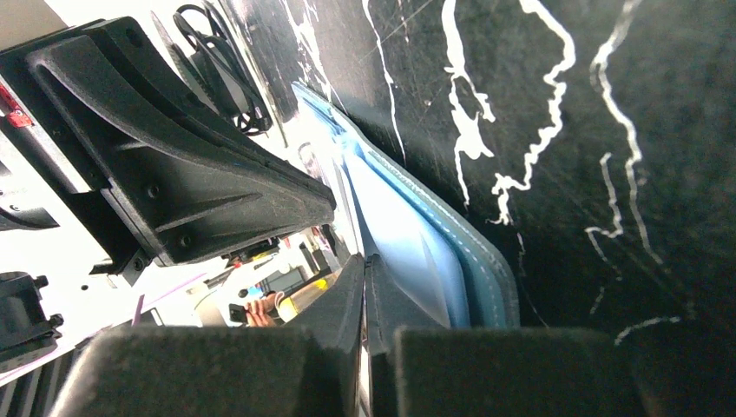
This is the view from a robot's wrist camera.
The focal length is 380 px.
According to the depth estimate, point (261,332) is 0.033 metres from the camera.
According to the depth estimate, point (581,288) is 0.058 metres from the camera.
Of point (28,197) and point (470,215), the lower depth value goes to point (470,215).
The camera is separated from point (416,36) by 0.066 metres.
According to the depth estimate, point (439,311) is 0.101 metres from the camera.
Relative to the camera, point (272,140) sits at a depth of 0.467 metres.
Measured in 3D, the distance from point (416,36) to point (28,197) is 0.177 metres.
